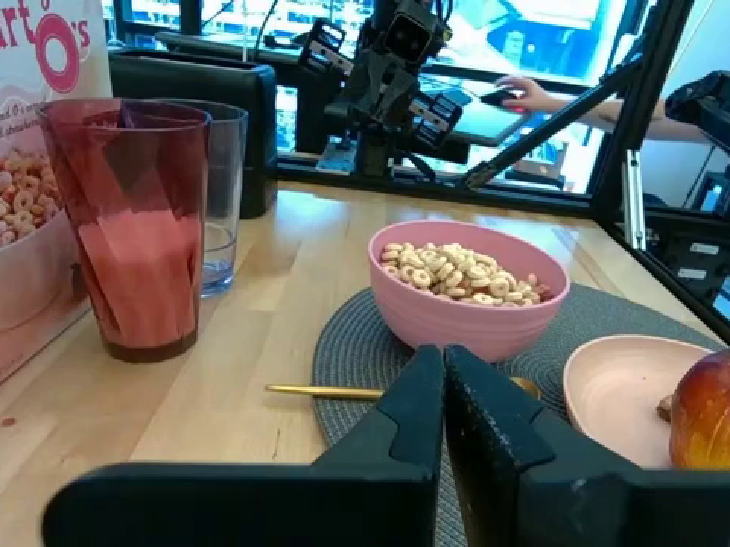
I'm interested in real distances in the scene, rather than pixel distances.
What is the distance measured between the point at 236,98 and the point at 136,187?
28.6 centimetres

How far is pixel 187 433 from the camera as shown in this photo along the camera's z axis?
28.5 centimetres

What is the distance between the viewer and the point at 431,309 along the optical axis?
31.1cm

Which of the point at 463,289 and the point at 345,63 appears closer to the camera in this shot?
the point at 463,289

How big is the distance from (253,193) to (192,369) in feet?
0.946

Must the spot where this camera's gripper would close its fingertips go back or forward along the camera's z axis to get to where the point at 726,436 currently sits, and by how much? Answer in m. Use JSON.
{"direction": "forward", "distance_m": 0.125}

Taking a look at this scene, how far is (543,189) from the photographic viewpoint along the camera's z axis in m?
0.803

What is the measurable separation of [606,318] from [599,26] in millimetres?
3562

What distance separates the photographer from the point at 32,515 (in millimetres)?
232

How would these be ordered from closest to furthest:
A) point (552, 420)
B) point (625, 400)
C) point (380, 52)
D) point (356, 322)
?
1. point (552, 420)
2. point (625, 400)
3. point (356, 322)
4. point (380, 52)

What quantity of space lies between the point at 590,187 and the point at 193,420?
0.698 m

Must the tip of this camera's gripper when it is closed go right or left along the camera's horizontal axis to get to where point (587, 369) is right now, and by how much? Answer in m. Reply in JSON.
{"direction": "right", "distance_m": 0.147}

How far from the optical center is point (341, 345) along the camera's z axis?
1.218 ft

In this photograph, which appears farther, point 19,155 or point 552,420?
point 19,155

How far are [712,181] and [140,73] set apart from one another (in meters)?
3.596

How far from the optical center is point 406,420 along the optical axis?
0.227 ft

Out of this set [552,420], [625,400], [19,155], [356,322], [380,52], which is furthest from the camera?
[380,52]

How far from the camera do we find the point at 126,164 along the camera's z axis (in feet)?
0.880

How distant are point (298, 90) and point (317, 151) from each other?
0.423 ft

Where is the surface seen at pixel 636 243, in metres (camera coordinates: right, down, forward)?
(0.373, -0.041, 0.654)

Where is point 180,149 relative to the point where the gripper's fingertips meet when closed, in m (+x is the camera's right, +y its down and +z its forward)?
(-0.119, -0.089, 0.172)

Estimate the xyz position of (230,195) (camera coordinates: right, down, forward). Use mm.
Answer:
(-107, -63, 402)

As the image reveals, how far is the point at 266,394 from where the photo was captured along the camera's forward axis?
1.056 feet

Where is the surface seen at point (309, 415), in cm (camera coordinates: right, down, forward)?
(-3.4, 8.9, 30.9)

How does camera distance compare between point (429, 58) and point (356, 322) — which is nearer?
point (356, 322)

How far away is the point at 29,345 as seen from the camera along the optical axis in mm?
323

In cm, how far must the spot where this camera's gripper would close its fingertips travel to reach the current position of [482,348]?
22.3
